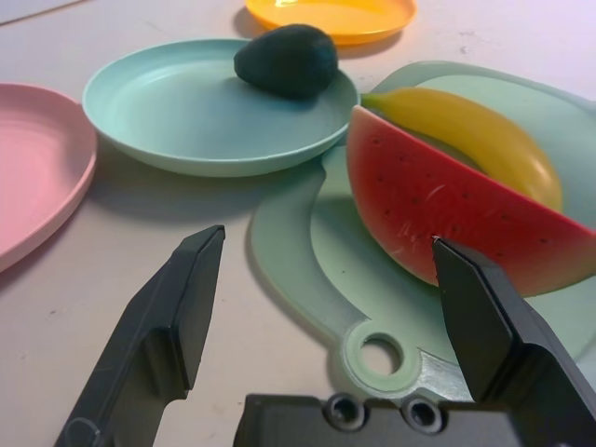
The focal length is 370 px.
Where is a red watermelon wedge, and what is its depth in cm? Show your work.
Pixel: (416, 195)
Edges: (348, 170), (566, 286)
Size in pixels = sqrt((566 - 348)^2 + (286 - 170)^2) = 247 px
Real size: about 10.4 cm
Depth = focal length * real size / size in pixels = 370 * 10.4 / 247 = 15.6 cm
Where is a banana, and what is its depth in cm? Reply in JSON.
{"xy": [506, 153], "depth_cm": 22.3}
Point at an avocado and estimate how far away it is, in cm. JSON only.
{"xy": [291, 62], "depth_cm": 27.2}
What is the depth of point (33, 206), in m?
0.209
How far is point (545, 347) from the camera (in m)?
0.075
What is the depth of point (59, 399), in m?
0.144
